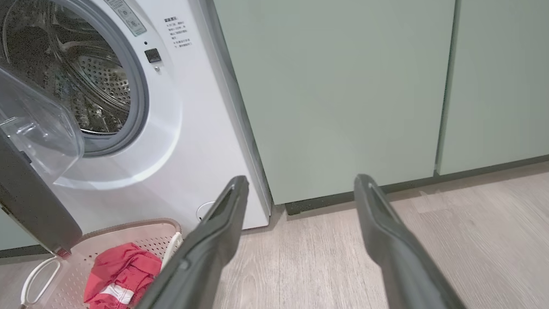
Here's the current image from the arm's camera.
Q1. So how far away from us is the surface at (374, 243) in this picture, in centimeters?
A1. I'd say 8.1 cm.

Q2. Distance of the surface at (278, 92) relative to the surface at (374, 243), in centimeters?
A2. I get 48.6 cm.

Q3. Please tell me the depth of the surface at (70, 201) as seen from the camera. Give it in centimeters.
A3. Close to 68.4 cm.

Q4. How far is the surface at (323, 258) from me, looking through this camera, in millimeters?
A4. Close to 636 mm.

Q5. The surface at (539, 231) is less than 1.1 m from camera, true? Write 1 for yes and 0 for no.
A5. 1

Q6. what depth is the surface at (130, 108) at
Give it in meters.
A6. Estimated at 0.571 m.

